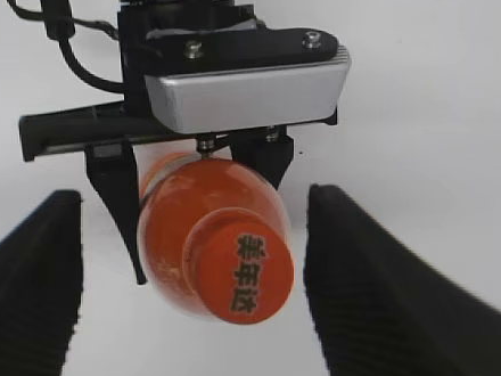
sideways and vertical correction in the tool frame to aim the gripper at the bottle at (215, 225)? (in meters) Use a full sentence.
It's 0.006 meters right and 0.024 meters down in the gripper's frame.
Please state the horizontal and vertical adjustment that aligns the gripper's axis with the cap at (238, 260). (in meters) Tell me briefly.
Go 0.012 meters right and 0.028 meters down.
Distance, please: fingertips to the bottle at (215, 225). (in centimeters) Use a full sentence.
Distance from the claw tips to the bottle at (215, 225) is estimated at 4.4 centimeters.
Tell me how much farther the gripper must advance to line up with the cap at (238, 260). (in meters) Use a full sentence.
Projected onto the approach axis, the distance from the fingertips to the cap at (238, 260) comes to 0.025 meters.
